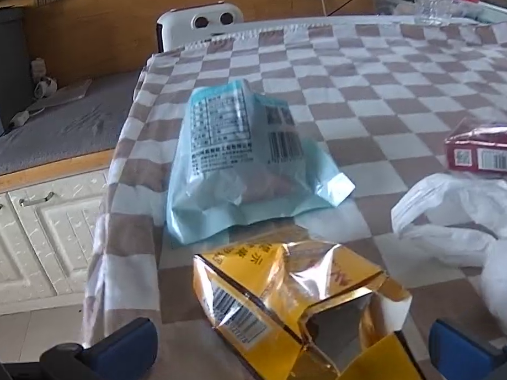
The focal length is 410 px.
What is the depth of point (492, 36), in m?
0.629
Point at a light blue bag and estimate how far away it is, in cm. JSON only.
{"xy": [239, 160], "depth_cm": 23.2}
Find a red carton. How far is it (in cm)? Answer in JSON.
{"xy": [503, 149], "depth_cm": 25.2}
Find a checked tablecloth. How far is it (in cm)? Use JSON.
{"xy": [404, 89], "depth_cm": 42.3}
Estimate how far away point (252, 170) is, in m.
0.236
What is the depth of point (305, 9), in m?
1.357
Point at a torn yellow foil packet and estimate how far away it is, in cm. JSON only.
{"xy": [294, 309], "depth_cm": 14.7}
